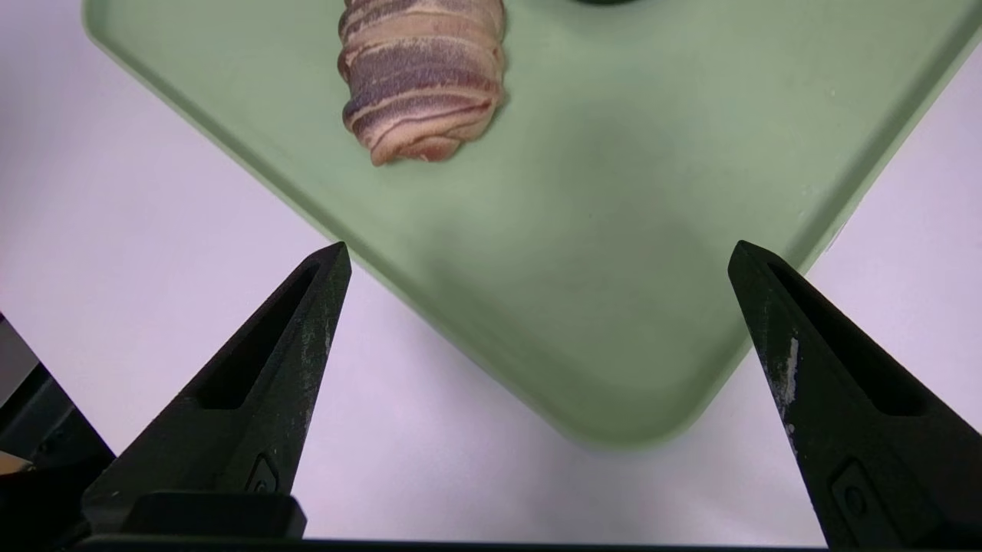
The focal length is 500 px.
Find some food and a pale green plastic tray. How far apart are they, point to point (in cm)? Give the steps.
Food: pixel (420, 60), depth ≈ 18.5 cm
Pale green plastic tray: pixel (707, 117), depth ≈ 20.0 cm
Gap in the image plane ≈ 11.4 cm
Depth gap = 20.0 - 18.5 = 1.5 cm
Straight-line distance = √(gap in the image plane² + depth gap²) = √(11.4² + 1.5²) = 11.5 cm
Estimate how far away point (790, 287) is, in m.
0.097
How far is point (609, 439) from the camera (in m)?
0.183
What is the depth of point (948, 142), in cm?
18.1
